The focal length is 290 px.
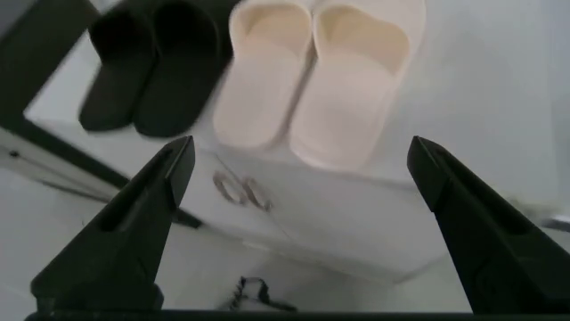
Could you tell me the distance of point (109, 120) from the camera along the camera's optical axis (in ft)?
1.201

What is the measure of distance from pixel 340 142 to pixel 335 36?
0.130m

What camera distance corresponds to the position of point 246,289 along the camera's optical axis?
2.921ft

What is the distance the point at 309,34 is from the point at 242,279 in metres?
0.813

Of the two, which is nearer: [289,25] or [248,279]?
[289,25]

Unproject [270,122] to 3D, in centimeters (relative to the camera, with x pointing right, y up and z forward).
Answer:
(-1.5, 4.2, 32.7)

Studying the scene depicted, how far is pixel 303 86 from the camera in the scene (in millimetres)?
346

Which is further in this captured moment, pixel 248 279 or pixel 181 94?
pixel 248 279

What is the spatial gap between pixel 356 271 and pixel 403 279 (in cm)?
13.0

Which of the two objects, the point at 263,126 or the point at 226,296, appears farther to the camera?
the point at 226,296

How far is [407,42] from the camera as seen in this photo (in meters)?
0.318

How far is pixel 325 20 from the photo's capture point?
32.7 cm

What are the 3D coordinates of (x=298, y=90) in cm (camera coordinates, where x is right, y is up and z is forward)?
(1.8, 8.2, 34.5)

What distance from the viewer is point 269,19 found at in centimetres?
35.4

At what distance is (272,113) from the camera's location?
0.329 meters

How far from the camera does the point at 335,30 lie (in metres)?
0.337

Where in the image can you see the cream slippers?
[321,72]

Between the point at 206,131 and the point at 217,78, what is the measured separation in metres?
0.067
